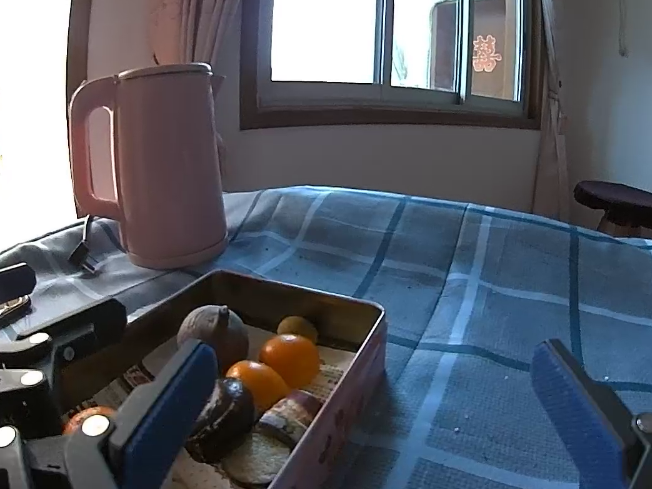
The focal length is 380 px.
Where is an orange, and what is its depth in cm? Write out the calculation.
Pixel: (289, 353)
Endpoints: (271, 337), (316, 376)
Size in pixels = √((316 - 271)² + (376 - 337)²) = 60 px
Actual size ≈ 3.8 cm
Depth = focal length × actual size / size in pixels = 380 × 3.8 / 60 = 24.1 cm
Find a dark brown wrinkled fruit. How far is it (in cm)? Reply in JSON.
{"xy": [213, 325], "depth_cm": 22.2}
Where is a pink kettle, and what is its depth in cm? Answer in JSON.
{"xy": [168, 209], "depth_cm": 38.7}
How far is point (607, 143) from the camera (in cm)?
213.7
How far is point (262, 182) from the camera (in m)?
1.245
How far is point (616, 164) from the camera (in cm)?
212.1
